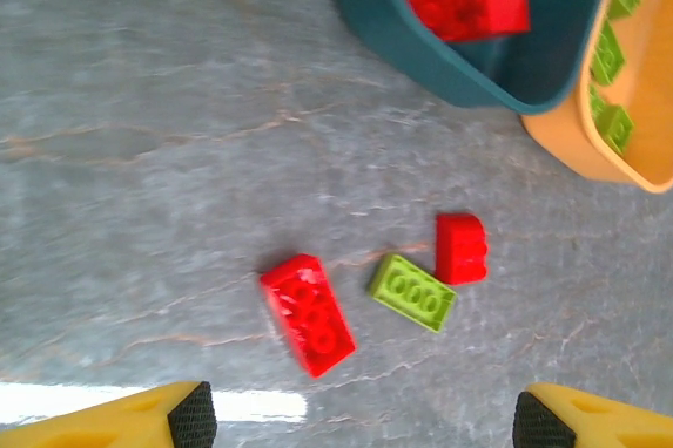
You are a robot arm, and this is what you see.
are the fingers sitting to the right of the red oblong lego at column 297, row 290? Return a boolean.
True

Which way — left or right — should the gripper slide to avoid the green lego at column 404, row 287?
left

